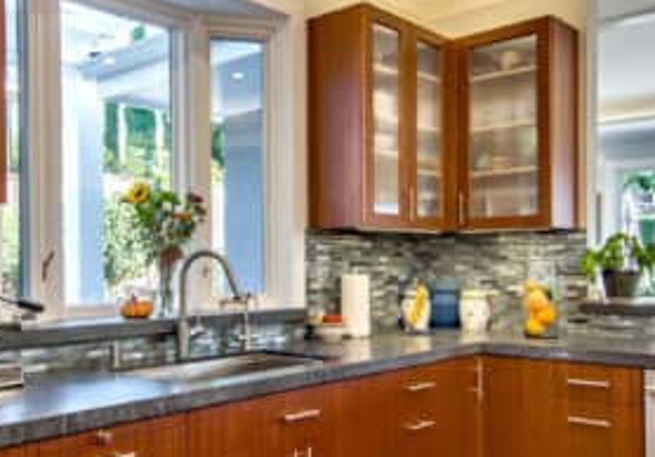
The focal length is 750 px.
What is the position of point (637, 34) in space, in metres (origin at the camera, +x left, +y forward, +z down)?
(-2.02, 5.14, -1.29)

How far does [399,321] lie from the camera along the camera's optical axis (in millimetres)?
3919

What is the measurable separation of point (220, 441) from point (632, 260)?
7.75 feet

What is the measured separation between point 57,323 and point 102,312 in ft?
1.31

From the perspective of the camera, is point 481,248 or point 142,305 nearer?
point 142,305

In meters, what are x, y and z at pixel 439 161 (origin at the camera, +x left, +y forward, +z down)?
(-0.54, 3.80, -0.34)

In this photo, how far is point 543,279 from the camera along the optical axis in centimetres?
384

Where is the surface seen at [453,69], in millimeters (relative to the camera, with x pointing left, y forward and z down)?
(-627, 3869, -808)

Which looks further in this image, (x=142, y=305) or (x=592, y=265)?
(x=592, y=265)

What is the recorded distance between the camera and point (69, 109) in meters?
2.77

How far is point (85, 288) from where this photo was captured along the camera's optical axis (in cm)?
278

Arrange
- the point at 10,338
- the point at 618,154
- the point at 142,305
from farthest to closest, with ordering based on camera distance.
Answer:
the point at 618,154 > the point at 142,305 > the point at 10,338

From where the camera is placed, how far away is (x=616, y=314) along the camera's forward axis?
360 centimetres

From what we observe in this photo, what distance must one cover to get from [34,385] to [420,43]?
242 centimetres

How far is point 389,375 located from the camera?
2.82 m

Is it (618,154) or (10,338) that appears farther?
(618,154)

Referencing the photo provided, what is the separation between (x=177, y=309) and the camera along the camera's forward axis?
2842 mm

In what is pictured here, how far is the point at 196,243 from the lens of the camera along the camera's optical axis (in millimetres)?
3139

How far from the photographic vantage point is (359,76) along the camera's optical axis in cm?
327

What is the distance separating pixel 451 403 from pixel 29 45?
7.03ft

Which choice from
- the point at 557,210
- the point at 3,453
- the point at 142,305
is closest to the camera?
the point at 3,453

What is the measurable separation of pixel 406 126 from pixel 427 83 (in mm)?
360

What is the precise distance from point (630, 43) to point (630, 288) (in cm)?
241
